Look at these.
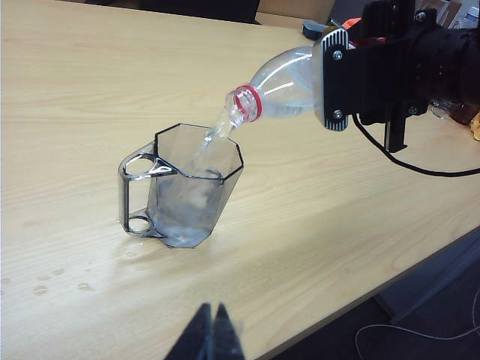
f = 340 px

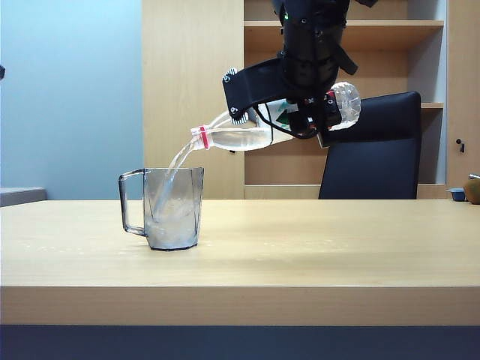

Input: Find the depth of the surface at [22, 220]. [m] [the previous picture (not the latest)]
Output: 0.317 metres
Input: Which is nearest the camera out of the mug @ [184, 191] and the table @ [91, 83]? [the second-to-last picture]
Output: the mug
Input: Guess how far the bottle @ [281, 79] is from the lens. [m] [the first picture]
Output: 0.296 metres
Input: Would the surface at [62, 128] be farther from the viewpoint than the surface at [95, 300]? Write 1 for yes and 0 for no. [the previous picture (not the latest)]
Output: 1
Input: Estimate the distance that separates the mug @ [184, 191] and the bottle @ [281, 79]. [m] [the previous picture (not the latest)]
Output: 0.128 metres
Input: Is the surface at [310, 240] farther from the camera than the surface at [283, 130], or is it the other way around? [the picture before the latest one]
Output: the surface at [283, 130]
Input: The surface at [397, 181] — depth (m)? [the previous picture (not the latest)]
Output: 0.576 metres
